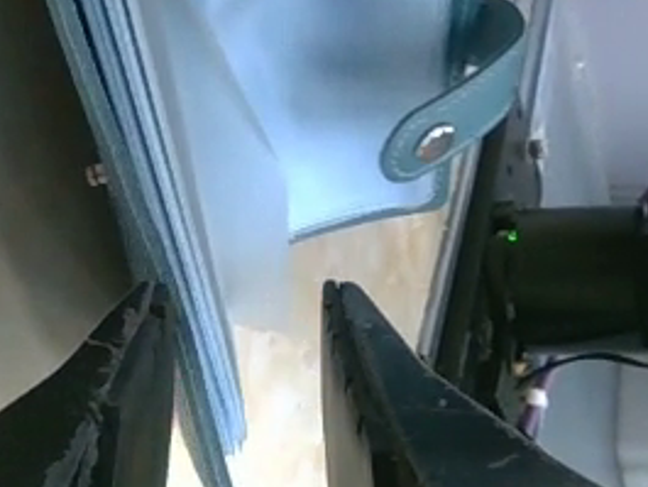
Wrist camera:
**Question:** depth from camera for point [204, 299]
Options: 15.5cm | 9.3cm
**Answer:** 15.5cm

**Question:** In this picture, how far from the camera is point [172, 167]?
Options: 15.0cm | 32.0cm
**Answer:** 15.0cm

**Question:** How much distance separates the camera from point [199, 275]?
Options: 34.3cm | 23.1cm | 15.5cm | 51.0cm
**Answer:** 15.5cm

**Question:** which is nearer, point [575, 312] or point [636, 106]
Options: point [636, 106] | point [575, 312]
**Answer:** point [575, 312]

**Question:** What's the depth to point [470, 461]?
Options: 14.4cm | 5.0cm | 8.5cm | 3.0cm
**Answer:** 8.5cm

